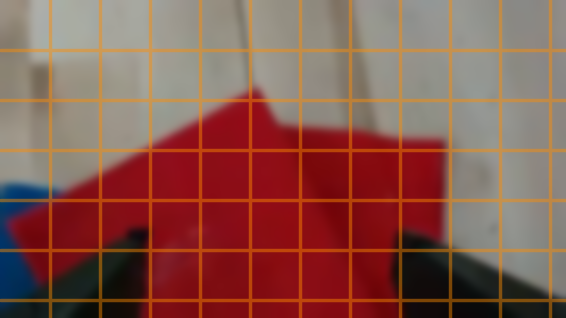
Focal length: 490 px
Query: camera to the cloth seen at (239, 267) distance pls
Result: Around 15.0 cm.
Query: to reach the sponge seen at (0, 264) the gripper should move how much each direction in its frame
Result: 8.3 cm left / 2.8 cm down / 3.9 cm forward.
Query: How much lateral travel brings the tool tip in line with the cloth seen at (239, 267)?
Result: 0.7 cm left.
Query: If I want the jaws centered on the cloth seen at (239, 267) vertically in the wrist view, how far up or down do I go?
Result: 2.5 cm down.
